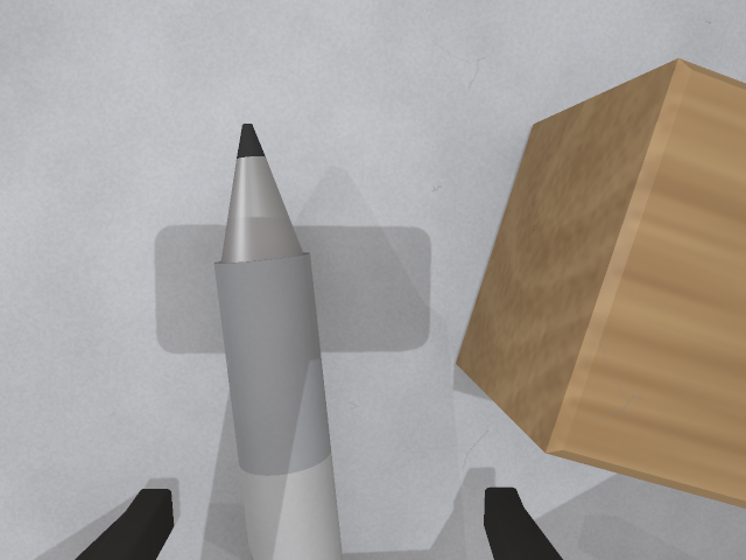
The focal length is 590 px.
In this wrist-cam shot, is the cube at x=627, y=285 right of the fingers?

yes

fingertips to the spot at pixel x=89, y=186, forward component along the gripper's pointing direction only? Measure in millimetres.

12 millimetres

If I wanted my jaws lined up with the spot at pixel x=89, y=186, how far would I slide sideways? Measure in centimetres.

5 centimetres left

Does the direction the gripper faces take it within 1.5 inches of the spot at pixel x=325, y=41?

no

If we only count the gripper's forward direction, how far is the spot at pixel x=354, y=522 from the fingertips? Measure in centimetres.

1 centimetre

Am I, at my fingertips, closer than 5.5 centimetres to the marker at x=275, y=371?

yes

